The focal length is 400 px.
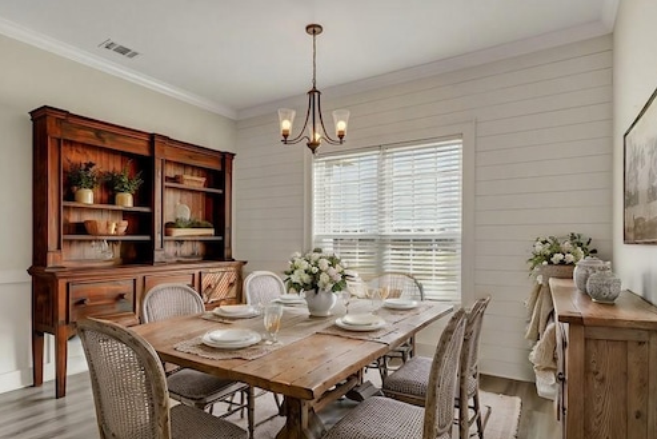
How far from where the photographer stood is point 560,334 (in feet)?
7.27

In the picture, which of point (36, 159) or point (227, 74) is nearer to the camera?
point (36, 159)

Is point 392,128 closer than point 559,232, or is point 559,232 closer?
point 559,232

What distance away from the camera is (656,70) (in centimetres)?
203

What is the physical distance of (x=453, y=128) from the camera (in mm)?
3898

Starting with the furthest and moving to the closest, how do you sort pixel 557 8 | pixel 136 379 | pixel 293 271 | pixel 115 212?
pixel 115 212, pixel 557 8, pixel 293 271, pixel 136 379

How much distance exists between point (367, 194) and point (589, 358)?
2905 millimetres

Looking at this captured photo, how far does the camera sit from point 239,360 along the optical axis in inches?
62.6

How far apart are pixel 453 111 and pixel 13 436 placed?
167 inches

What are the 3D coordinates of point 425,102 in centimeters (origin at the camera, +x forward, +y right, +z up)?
(408, 95, 115)

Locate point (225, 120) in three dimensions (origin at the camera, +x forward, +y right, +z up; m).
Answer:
(5.24, -1.34, 1.27)

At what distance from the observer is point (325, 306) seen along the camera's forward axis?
2458mm

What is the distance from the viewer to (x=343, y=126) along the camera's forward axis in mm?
3008

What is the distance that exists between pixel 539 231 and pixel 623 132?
96 cm

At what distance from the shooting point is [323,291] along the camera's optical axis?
2419 mm

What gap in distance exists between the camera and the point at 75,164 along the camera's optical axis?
3645 mm

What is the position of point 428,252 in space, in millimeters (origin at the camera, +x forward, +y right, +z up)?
(4049, 994, -340)

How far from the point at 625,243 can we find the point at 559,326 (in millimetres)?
745

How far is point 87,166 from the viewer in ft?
12.0

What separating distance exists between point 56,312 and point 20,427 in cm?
81

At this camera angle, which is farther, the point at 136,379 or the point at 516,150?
the point at 516,150

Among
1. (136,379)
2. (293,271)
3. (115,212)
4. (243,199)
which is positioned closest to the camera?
(136,379)

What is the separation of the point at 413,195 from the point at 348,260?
1.02m
